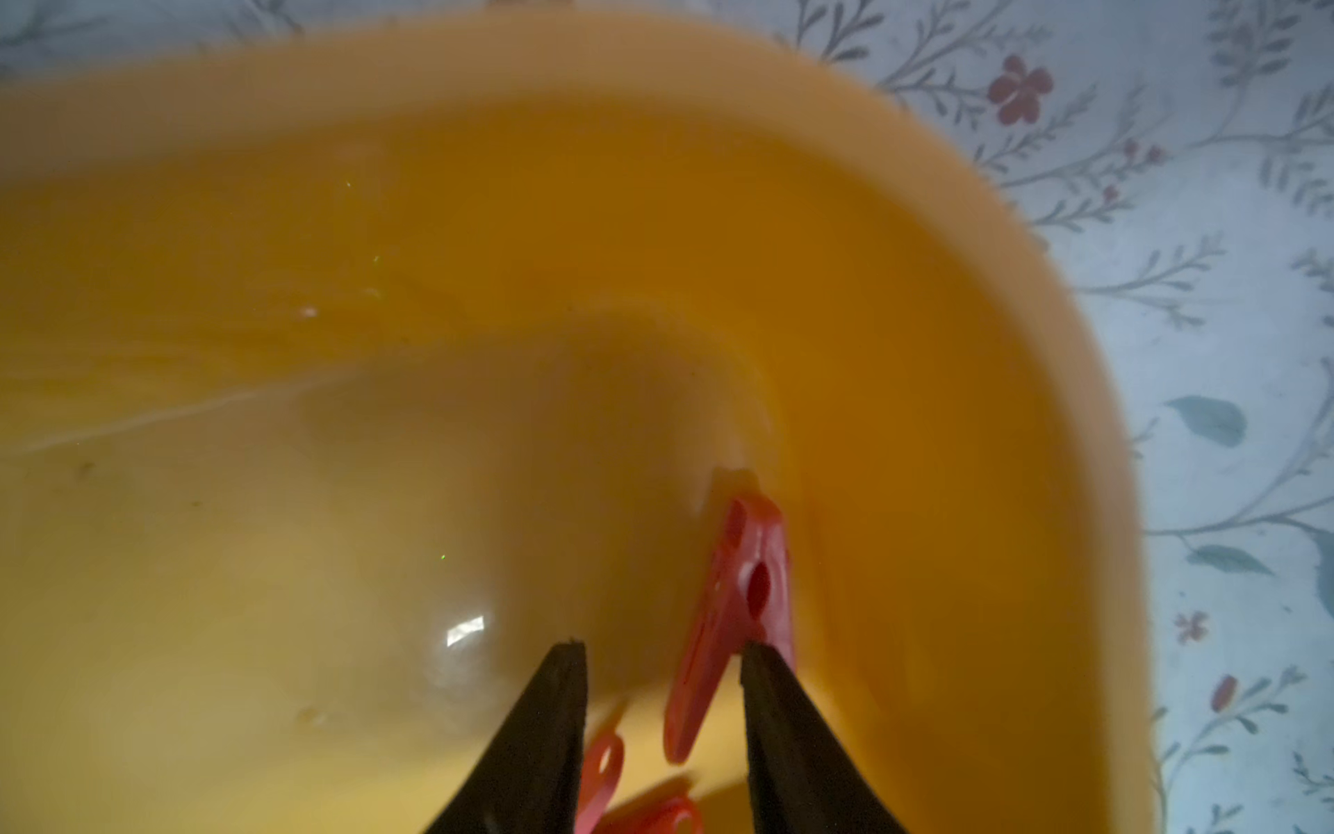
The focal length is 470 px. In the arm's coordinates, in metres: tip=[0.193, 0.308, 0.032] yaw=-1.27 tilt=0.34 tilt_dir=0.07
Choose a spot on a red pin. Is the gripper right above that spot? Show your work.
Red pin: pixel (752, 570)
Spot straight below the gripper: (660, 639)
Error right in the picture ~ 0.019 m
Error up in the picture ~ 0.018 m
Picture right, in the arm's axes = (cos(yaw), sin(yaw)) = (cos(-1.27), sin(-1.27)) = (0.296, -0.955)
Picture up, in the arm's axes = (-sin(yaw), cos(yaw)) = (0.955, 0.296)
Move = error right * picture right + error up * picture up = 0.019 * (0.296, -0.955) + 0.018 * (0.955, 0.296) = (0.023, -0.013) m
Target = tip + move = (0.193, 0.308) + (0.023, -0.013) = (0.216, 0.295) m
Distance to move = sqrt(0.023**2 + (-0.013)**2) = 0.026 m
Lined up (within 0.02 m)? 0.026 >= 0.02, so no
